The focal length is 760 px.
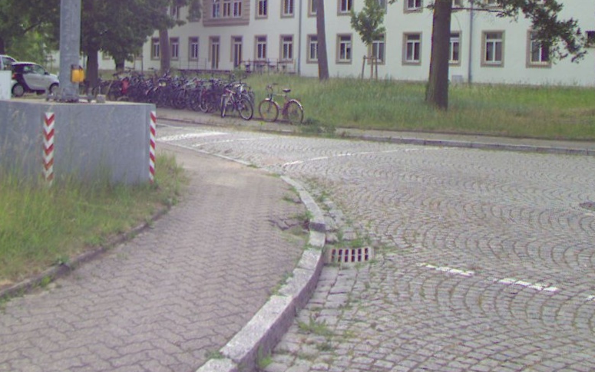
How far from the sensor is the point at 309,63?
195 feet

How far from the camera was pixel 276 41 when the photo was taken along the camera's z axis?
61595 millimetres

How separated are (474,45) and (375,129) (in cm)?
3324

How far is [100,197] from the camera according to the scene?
285 inches

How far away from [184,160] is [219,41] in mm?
55170

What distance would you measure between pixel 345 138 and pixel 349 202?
7868 mm

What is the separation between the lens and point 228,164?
12.0 metres

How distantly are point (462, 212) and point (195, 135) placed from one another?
894 centimetres

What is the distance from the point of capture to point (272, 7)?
202ft

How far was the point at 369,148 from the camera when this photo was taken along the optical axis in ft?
49.2

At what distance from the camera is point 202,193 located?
886 centimetres

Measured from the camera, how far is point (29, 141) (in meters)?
6.25

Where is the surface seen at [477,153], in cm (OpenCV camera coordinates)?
(330, -63, 1489)

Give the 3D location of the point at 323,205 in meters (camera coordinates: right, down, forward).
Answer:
(0.29, 0.22, 9.38)

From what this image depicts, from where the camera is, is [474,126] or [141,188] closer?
[141,188]

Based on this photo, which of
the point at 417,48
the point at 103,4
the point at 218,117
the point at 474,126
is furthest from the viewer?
the point at 417,48

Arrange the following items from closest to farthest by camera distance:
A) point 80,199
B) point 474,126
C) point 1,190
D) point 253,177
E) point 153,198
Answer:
1. point 1,190
2. point 80,199
3. point 153,198
4. point 253,177
5. point 474,126

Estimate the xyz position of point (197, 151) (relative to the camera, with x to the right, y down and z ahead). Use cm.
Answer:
(-184, -60, 1406)

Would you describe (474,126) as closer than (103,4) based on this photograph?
Yes

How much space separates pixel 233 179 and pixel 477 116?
42.5 feet

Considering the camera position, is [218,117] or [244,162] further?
[218,117]

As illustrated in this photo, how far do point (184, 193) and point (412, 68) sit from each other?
46015 millimetres

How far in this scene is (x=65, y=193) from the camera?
6.67 metres
